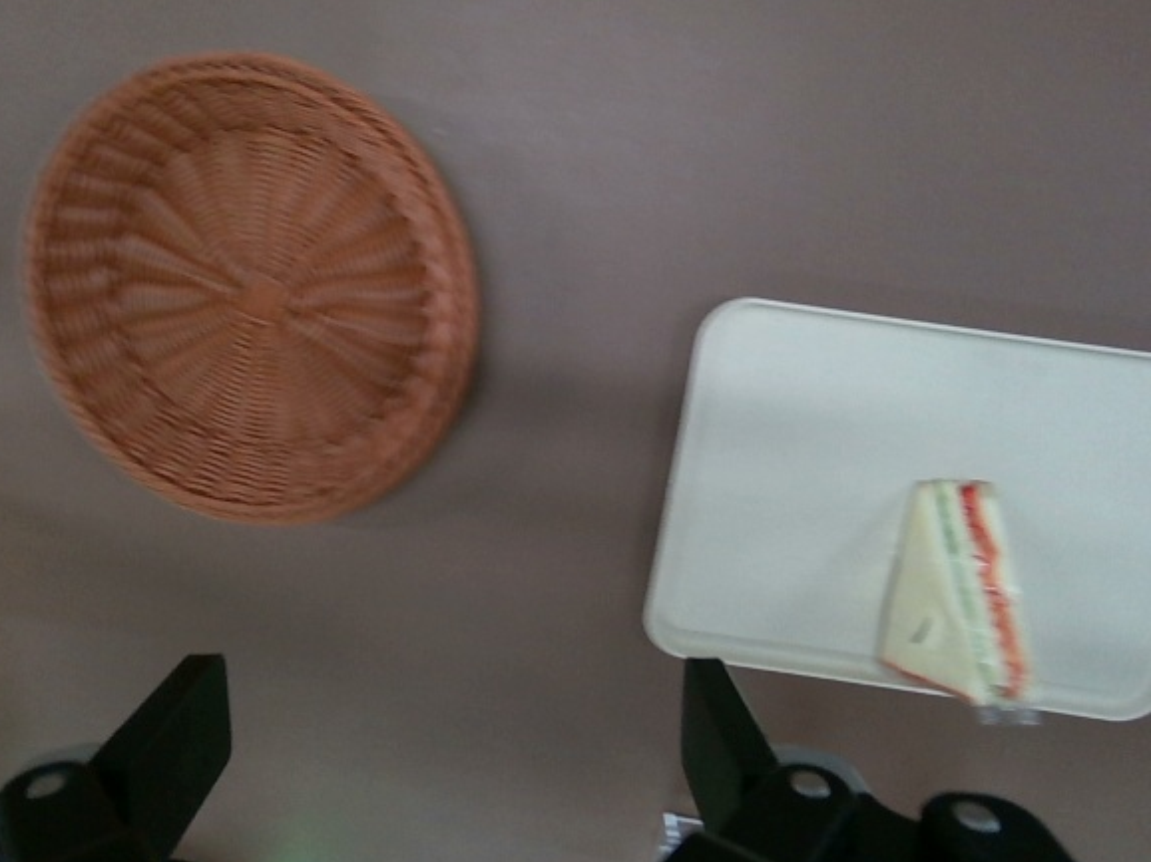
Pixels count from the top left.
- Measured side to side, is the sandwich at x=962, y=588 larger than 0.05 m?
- yes
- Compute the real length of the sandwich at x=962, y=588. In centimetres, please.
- around 14 cm
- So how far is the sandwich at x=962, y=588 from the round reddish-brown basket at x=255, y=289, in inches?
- around 20 in
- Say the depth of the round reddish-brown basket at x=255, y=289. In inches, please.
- around 20 in
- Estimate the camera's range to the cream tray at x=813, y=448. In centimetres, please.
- around 53 cm
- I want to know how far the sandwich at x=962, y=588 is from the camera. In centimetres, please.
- around 51 cm
